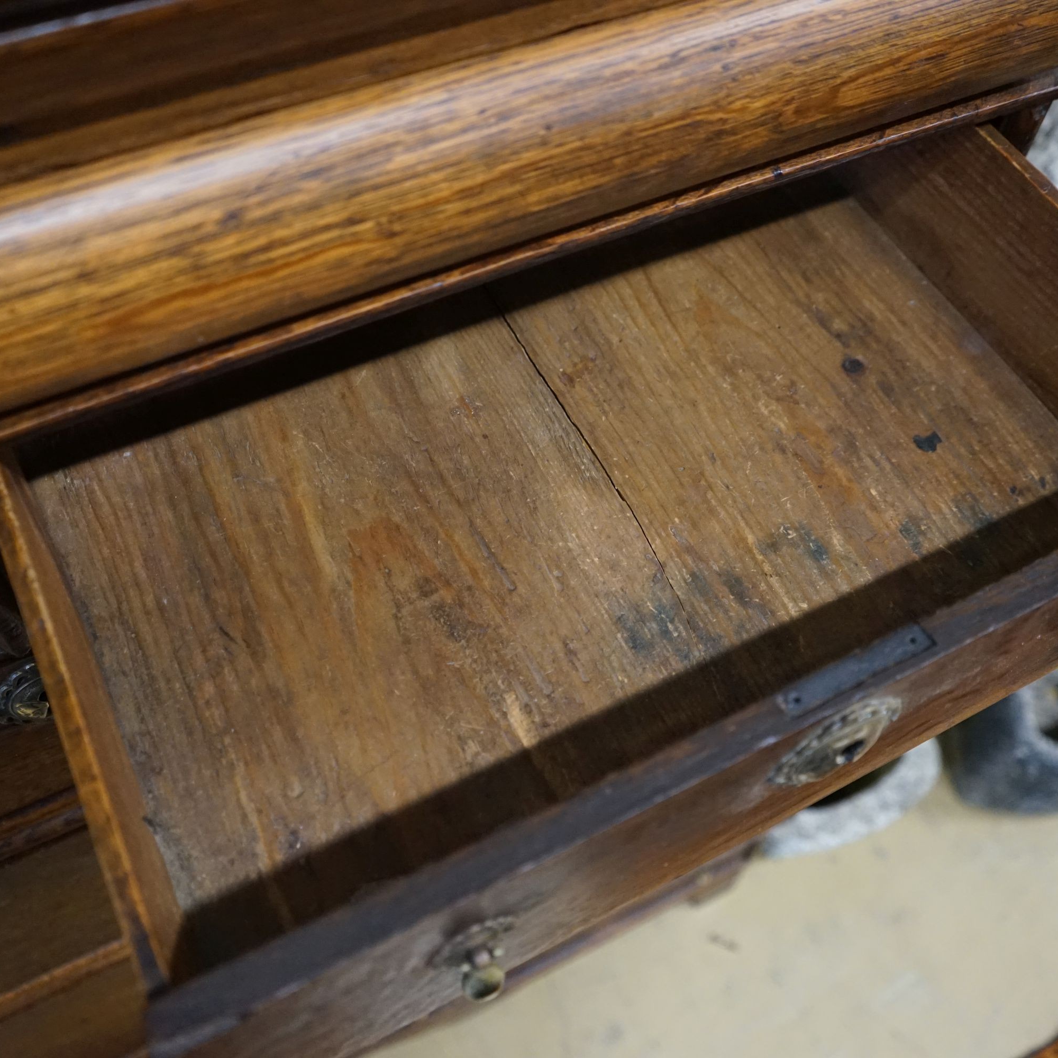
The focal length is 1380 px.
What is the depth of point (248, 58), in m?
0.597
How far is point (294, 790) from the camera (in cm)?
69.2
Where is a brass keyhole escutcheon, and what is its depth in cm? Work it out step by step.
Position in the image: (836, 742)
Edge pixels: (774, 784), (900, 701)
Span in pixels = sqrt((900 - 774)^2 + (784 - 701)^2) = 151 px
Physical span: about 7.3 cm
Distance = focal length * physical span / span in pixels = 1380 * 7.3 / 151 = 66.7 cm
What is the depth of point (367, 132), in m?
0.629
